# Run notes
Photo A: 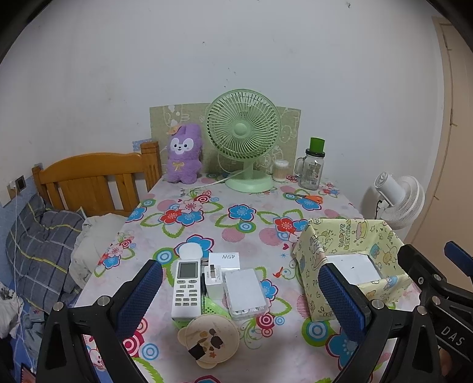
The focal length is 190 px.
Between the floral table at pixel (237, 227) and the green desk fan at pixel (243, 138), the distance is 237 millimeters.
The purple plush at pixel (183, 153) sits 629 millimeters from the camera.
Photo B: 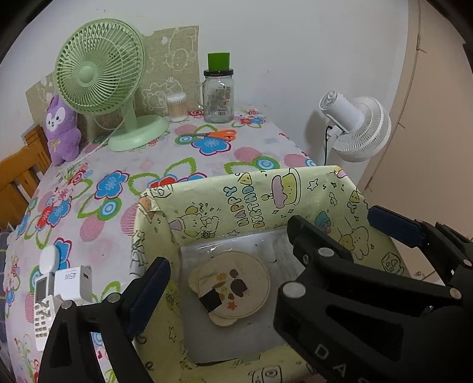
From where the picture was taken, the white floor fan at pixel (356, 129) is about 546 millimeters away.
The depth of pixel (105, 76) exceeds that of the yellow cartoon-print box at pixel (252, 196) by 56 millimeters.
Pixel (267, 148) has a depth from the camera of 374 millimeters.
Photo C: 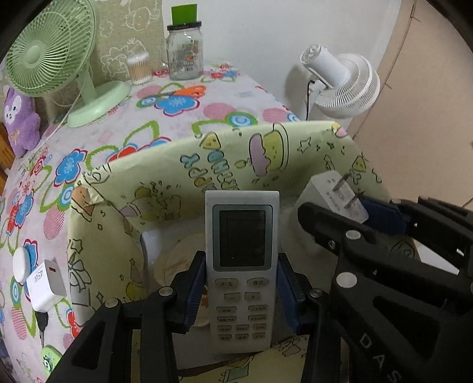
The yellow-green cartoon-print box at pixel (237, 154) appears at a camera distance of 121 millimeters.
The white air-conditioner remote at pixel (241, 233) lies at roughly 104 millimeters from the camera.
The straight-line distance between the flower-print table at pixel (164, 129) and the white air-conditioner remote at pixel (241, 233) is 221 millimeters.
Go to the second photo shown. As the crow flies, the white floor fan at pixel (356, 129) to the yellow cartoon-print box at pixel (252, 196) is 604 millimeters.
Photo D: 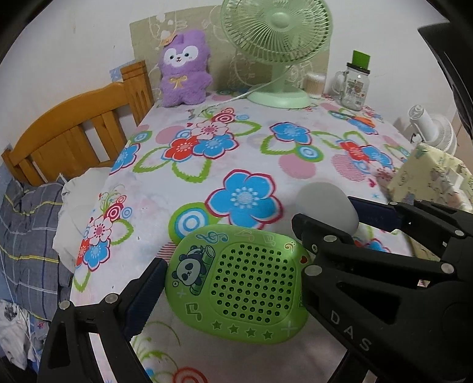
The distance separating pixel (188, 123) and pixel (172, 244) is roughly 264 millimeters.
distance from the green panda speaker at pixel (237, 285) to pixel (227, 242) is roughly 29 millimeters
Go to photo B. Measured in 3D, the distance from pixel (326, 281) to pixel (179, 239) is 159 millimeters.
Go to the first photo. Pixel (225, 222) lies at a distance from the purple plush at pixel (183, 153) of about 309 millimeters.
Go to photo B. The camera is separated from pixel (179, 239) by 188 millimeters.
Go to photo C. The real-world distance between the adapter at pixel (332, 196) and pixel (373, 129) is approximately 1128 millimeters.
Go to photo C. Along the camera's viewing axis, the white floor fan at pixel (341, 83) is 473 millimeters out.
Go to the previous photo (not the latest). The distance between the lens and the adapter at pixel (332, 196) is 98 millimeters.
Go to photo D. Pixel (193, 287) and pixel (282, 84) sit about 478 millimeters from each other.
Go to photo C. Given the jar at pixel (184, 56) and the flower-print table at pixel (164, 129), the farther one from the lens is the jar.
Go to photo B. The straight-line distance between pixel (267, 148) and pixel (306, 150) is 543 millimeters.
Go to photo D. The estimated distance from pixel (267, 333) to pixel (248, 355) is 57 millimeters.
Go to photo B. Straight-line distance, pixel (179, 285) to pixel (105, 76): 359 millimeters.
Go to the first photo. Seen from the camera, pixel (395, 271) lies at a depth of 233 millimeters.
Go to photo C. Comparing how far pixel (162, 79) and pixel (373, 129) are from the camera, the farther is pixel (373, 129).
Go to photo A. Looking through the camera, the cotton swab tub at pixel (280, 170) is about 685 millimeters away.
